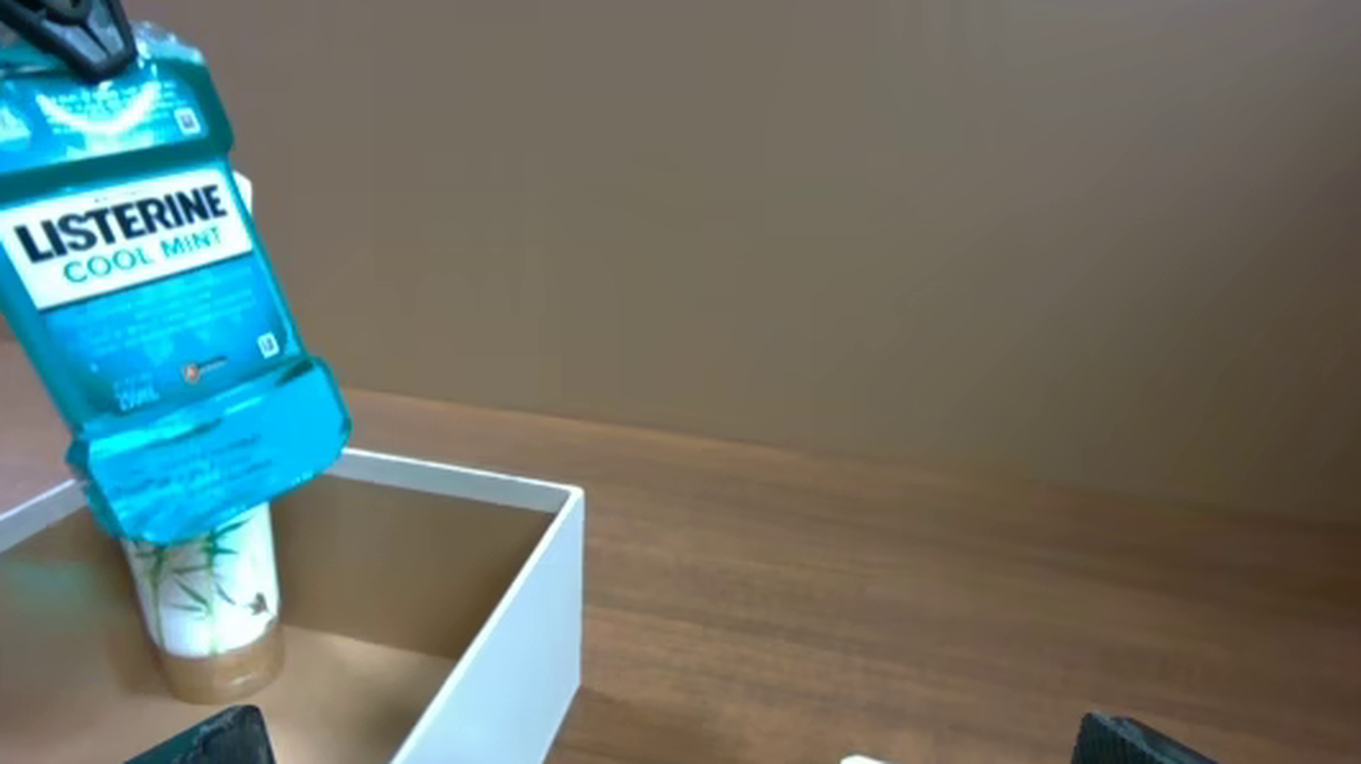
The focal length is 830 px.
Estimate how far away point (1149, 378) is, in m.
0.572
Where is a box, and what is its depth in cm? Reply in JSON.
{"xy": [421, 652], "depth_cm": 38.6}
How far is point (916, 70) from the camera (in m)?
0.514
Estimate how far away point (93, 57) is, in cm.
20.1
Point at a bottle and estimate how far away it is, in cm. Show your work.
Location: (73, 170)
Edges: (5, 315), (238, 191)
Span in the image = sqrt((238 - 5)^2 + (315 - 191)^2) = 264 px
Physical span ≈ 6.5 cm
Depth = focal length * physical span / span in the image = 830 * 6.5 / 264 = 20.4 cm
